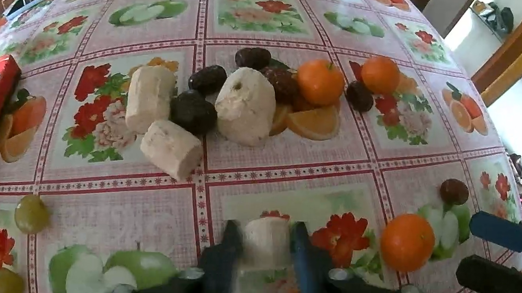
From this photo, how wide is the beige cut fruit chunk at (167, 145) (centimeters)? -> 2.4 cm or so.
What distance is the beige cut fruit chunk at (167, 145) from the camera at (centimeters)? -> Roughly 11.4 cm from the viewpoint.
